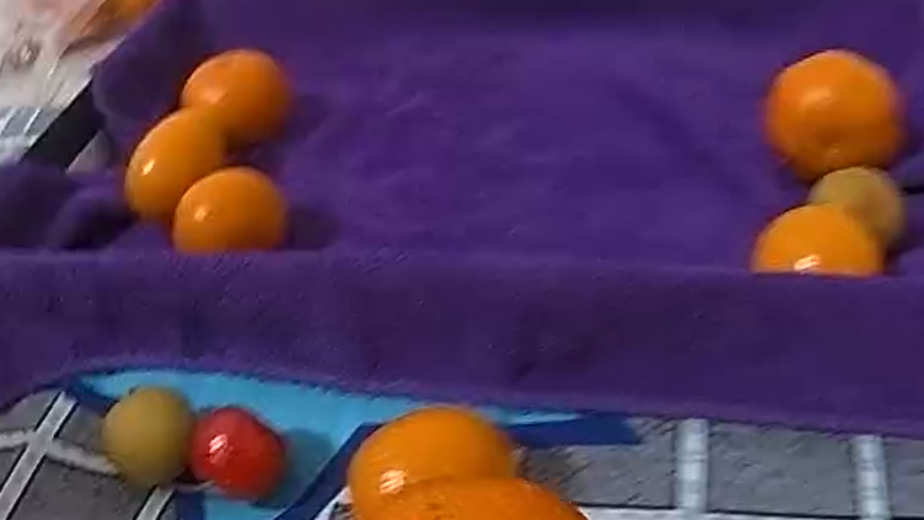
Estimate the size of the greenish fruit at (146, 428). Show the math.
Actual span: about 2.4 cm
Opposite edges: (136, 484), (155, 387)
Span in pixels = sqrt((155 - 136)^2 + (484 - 387)^2) = 99 px
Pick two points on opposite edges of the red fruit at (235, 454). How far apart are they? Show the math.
Actual span: about 2.4 cm
Opposite edges: (194, 431), (283, 480)
Span in pixels = sqrt((283 - 194)^2 + (480 - 431)^2) = 102 px
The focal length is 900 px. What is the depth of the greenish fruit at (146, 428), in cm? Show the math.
Distance = focal length * actual span / span in pixels = 900 * 2.4 / 99 = 21.8 cm
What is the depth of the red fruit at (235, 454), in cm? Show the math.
Distance = focal length * actual span / span in pixels = 900 * 2.4 / 102 = 21.2 cm
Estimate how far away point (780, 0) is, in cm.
32.1
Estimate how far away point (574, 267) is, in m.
0.20
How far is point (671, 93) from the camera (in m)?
0.31
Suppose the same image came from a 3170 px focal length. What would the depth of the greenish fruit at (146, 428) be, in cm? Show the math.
Distance = focal length * actual span / span in pixels = 3170 * 2.4 / 99 = 76.8 cm
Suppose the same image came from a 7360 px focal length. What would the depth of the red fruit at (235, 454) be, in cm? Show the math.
Distance = focal length * actual span / span in pixels = 7360 * 2.4 / 102 = 173.2 cm
